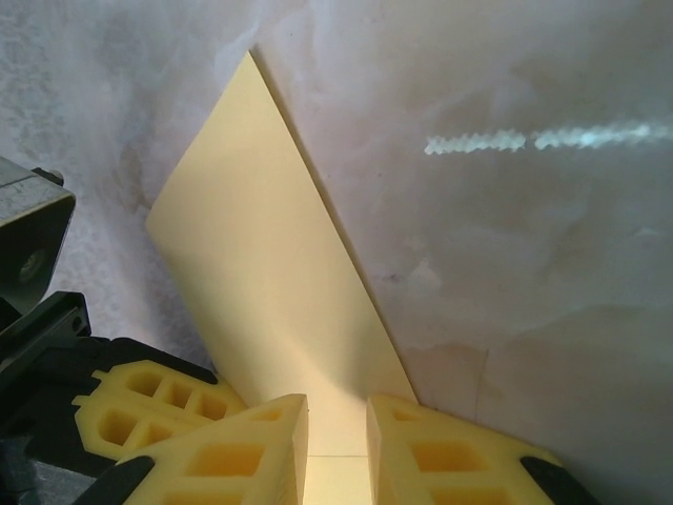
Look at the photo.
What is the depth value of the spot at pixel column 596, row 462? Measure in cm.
6.0 centimetres
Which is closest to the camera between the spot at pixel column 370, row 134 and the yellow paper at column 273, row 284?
the spot at pixel column 370, row 134
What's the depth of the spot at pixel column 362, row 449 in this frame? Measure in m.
0.102 metres
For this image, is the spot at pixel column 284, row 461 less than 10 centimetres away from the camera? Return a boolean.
true
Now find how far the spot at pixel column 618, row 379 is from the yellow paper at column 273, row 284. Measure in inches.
3.1 inches
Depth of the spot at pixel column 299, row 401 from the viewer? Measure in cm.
8.4 centimetres
